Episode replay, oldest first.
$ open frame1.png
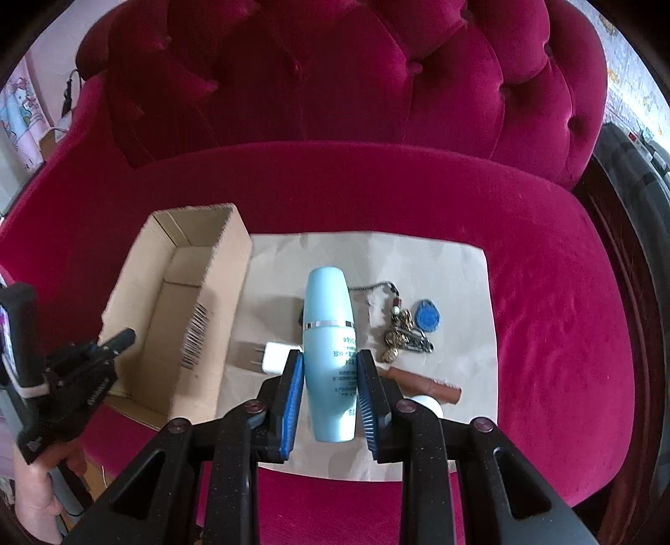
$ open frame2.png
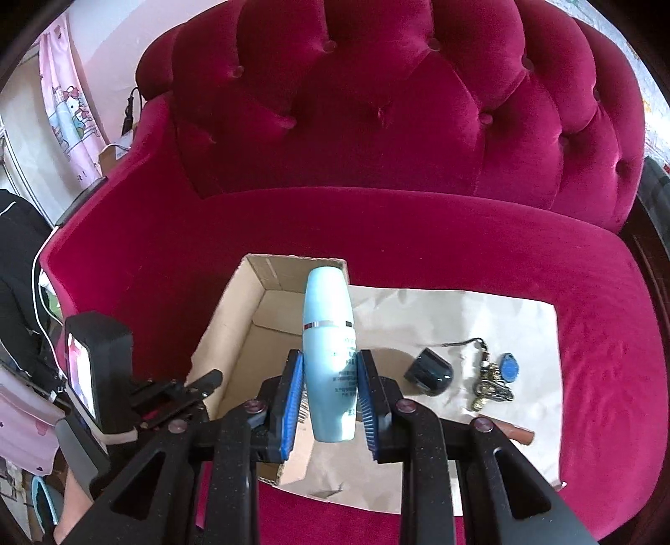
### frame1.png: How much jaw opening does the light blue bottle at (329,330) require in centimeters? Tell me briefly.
It's about 2.5 centimetres across.

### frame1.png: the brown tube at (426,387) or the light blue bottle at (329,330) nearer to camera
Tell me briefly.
The light blue bottle sits closer.

